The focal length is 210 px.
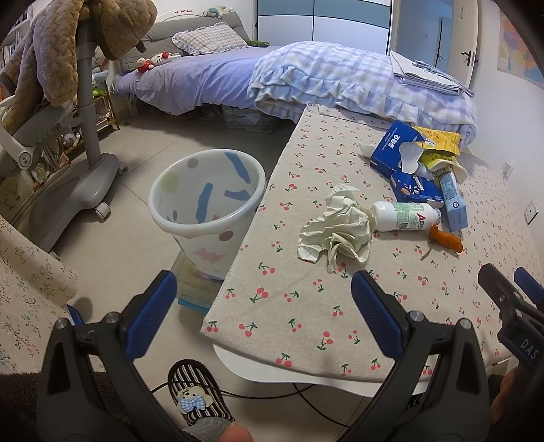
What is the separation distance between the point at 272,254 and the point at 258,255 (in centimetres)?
1.5

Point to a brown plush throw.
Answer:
[56,62]

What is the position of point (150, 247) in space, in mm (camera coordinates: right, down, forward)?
(-352, 104, 579)

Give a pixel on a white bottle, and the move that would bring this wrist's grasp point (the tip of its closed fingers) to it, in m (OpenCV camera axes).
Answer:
(404,216), offset (0.175, -0.032, 0.087)

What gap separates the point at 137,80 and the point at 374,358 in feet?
5.144

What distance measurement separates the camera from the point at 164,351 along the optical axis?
38.2cm

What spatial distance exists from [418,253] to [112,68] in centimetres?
204.8

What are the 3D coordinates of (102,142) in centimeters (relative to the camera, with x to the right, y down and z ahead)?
(-116.7, -51.6, 112.0)

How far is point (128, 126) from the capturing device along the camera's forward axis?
1256 mm

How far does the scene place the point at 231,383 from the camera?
345 millimetres

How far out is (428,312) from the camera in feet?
0.526

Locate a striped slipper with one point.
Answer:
(197, 398)

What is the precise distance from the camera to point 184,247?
307 mm

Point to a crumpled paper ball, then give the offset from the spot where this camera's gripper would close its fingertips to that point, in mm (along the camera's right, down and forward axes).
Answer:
(336, 227), offset (74, -21, 73)

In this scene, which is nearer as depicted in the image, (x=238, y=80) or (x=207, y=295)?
(x=207, y=295)

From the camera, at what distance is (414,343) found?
0.048 metres

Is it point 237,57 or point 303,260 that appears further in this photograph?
point 237,57

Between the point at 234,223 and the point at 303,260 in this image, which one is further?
the point at 234,223

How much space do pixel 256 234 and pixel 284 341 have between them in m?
0.122

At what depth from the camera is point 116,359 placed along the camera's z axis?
4.1 cm

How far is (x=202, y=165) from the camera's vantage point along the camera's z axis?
377 millimetres

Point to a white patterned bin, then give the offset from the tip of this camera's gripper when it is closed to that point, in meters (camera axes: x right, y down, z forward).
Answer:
(207,193), offset (-0.117, -0.077, 0.296)
